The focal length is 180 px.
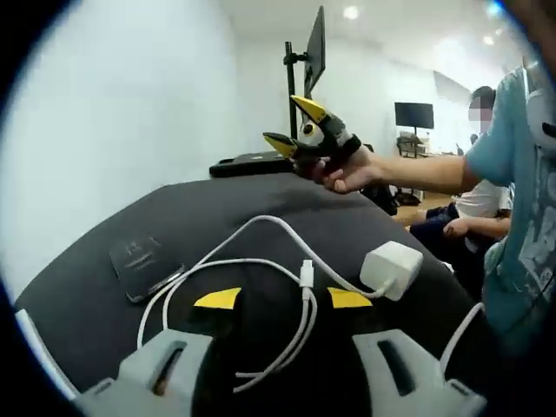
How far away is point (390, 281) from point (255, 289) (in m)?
0.11

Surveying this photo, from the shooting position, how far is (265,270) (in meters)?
0.18

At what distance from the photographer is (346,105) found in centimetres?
220.8

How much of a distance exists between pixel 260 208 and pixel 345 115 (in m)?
2.53

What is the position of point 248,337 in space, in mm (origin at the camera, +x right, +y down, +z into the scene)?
(-22, 89, 104)

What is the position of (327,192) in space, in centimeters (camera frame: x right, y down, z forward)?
(10.5, -3.9, 40.7)

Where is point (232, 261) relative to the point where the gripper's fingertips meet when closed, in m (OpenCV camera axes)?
(-0.049, 0.004, 0.063)

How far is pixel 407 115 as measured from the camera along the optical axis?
6.819ft

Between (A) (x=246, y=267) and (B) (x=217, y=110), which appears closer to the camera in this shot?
(A) (x=246, y=267)

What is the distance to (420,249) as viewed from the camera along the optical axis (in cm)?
17.2

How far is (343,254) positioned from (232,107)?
1887 millimetres

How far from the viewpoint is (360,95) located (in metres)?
2.16

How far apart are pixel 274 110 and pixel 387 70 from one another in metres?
2.14

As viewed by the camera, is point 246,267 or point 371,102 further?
point 371,102

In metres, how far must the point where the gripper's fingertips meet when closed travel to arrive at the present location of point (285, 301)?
0.03

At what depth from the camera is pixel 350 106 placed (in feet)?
7.26

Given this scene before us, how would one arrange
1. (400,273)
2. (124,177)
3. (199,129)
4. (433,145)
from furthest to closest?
(433,145) > (199,129) > (124,177) > (400,273)

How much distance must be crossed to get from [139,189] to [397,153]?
3288 millimetres

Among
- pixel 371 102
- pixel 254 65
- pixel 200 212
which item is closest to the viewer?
pixel 200 212

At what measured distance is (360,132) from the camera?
236.2 cm

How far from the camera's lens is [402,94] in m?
2.16

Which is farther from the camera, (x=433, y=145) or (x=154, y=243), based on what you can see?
(x=433, y=145)

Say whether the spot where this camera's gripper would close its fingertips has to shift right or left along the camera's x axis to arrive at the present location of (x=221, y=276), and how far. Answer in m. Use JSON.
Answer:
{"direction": "left", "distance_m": 0.056}

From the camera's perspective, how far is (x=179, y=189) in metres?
0.58

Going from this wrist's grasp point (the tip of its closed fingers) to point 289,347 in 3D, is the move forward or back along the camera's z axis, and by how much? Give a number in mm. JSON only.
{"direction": "back", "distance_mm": 32}

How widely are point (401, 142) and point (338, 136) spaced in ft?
9.15

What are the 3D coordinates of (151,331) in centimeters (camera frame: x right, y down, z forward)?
(-10.4, 9.8, 9.5)
